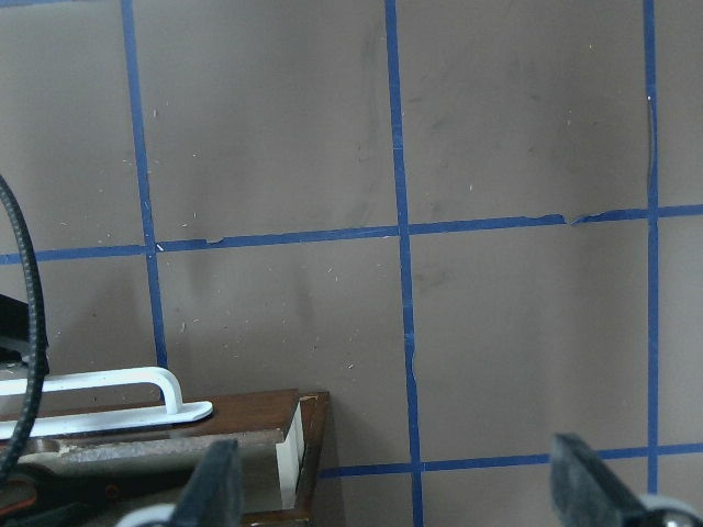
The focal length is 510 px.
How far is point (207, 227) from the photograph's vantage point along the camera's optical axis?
0.489 m

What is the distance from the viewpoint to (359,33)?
47.0 centimetres

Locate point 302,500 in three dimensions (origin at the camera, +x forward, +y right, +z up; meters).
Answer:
(0.317, -0.031, -0.146)

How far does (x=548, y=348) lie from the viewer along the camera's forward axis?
1.640 ft

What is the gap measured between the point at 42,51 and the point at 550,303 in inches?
21.15

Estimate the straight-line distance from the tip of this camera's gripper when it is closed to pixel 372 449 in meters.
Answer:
0.373

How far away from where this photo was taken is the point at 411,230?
1.603 feet

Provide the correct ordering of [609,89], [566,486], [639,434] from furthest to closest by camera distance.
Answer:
[639,434], [609,89], [566,486]

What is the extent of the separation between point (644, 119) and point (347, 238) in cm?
30.0

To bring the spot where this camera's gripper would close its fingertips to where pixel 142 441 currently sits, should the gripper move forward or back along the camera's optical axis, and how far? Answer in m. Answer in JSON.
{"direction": "forward", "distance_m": 0.189}

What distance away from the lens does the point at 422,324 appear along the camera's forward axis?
49.8cm

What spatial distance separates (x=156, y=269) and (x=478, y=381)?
0.333m

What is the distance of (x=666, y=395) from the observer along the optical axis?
1.655ft

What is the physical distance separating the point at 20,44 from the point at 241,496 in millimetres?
508

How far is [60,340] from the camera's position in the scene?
500mm

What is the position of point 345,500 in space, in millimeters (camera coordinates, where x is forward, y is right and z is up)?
(516, -8, -238)

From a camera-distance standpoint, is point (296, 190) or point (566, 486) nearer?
point (566, 486)

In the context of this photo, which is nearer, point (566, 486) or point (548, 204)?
point (566, 486)

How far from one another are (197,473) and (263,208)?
0.379 meters

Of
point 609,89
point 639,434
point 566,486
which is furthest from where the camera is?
point 639,434

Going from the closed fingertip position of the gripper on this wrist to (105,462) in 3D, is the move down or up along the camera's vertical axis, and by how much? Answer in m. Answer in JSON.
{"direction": "down", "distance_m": 0.077}

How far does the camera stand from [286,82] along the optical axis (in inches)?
18.69

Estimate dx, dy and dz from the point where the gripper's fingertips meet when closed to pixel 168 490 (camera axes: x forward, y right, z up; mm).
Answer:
(191, -139, -98)

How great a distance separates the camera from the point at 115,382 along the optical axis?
0.376 m

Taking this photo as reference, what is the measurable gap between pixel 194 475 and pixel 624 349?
0.484 meters

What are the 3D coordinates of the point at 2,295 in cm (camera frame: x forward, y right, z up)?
(30.3, -20.9, -1.8)

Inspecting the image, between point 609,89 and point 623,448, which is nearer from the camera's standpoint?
point 609,89
